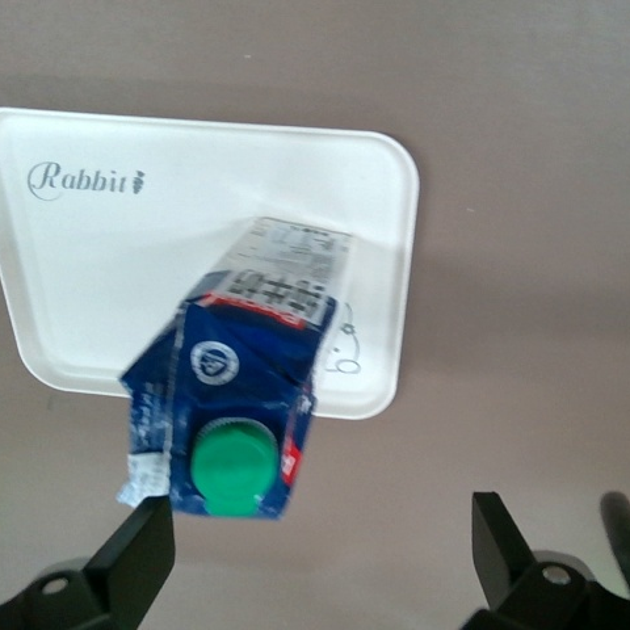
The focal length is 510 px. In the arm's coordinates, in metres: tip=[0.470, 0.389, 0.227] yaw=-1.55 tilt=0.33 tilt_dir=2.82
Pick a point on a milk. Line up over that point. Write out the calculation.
Milk: pixel (242, 394)
Where the gripper would land: (371, 273)
Gap right in the image ≈ -0.036 m
Gap up in the image ≈ 0.017 m (measured in the arm's xy plane; from this camera angle, the point appears below the landing spot)
Image right, in the arm's axes = (cos(yaw), sin(yaw)) = (cos(-1.55), sin(-1.55)) = (0.021, -1.000)
Image up, in the arm's axes = (-sin(yaw), cos(yaw)) = (1.000, 0.021)
Move = gap right × image right + gap up × image up = -0.036 × (0.021, -1.000) + 0.017 × (1.000, 0.021) = (0.016, 0.036) m
New position = tip + move = (0.470, 0.389) + (0.016, 0.036) = (0.486, 0.425) m
Length of the move = √(0.016² + 0.036²) = 0.039 m
Lined up before moving (within 0.02 m)? 0.039 ≥ 0.02, so no
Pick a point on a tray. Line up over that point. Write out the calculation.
Tray: pixel (91, 263)
Where the gripper would land: (371, 273)
Gap right in the image ≈ -0.210 m
Gap up in the image ≈ 0.005 m
Image right, in the arm's axes = (cos(yaw), sin(yaw)) = (cos(-1.55), sin(-1.55)) = (0.021, -1.000)
Image up, in the arm's axes = (-sin(yaw), cos(yaw)) = (1.000, 0.021)
Move = gap right × image right + gap up × image up = -0.210 × (0.021, -1.000) + 0.005 × (1.000, 0.021) = (0.001, 0.210) m
New position = tip + move = (0.470, 0.389) + (0.001, 0.210) = (0.471, 0.599) m
Length of the move = √(0.001² + 0.210²) = 0.210 m
Lined up before moving (within 0.02 m)? 0.210 ≥ 0.02, so no
